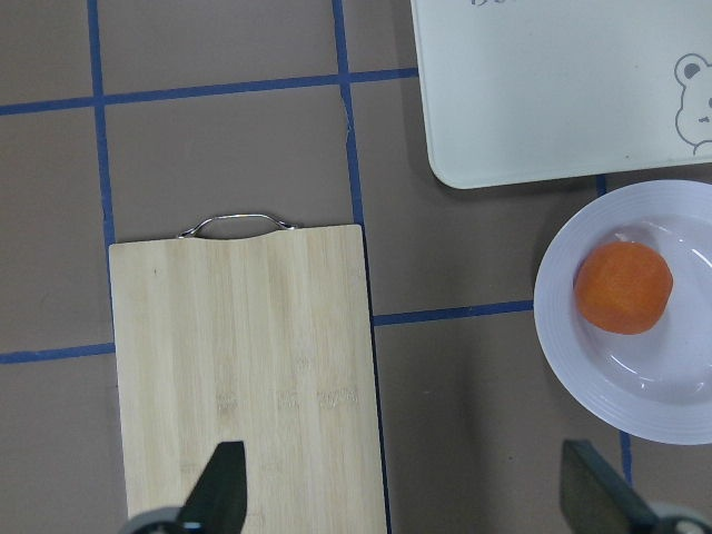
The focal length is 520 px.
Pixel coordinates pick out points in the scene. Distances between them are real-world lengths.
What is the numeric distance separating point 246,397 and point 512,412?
0.846 ft

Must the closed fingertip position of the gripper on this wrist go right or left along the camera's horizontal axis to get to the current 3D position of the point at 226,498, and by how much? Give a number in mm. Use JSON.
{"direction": "left", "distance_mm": 45}

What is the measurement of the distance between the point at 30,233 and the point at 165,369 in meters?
0.189

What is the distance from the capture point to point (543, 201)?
0.513m

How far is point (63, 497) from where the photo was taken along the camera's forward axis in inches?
19.55

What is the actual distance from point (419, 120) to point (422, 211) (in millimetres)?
90

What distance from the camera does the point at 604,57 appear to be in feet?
1.681

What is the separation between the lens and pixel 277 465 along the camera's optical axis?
0.490 m

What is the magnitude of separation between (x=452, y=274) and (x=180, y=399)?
0.287 m

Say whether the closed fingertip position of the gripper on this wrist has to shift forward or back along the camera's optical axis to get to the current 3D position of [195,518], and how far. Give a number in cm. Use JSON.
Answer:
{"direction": "back", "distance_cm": 4.8}

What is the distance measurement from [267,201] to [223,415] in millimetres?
209

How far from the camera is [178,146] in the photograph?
1.658ft

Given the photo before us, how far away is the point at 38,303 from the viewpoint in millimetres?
500

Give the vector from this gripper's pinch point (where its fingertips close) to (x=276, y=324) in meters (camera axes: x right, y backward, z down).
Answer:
(-0.091, -0.331, -0.005)

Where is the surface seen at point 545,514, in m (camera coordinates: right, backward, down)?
(0.182, -0.503, 0.240)

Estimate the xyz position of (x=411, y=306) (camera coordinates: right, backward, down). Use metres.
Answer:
(0.051, -0.507, 0.037)

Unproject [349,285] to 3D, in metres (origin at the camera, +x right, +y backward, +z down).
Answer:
(-0.009, -0.496, 0.016)

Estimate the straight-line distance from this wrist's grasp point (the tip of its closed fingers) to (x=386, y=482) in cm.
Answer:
37.4

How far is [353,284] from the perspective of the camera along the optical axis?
496mm

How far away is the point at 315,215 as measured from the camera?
1.660ft

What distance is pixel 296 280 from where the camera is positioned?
49.4 centimetres

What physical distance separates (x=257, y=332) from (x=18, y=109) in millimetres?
322
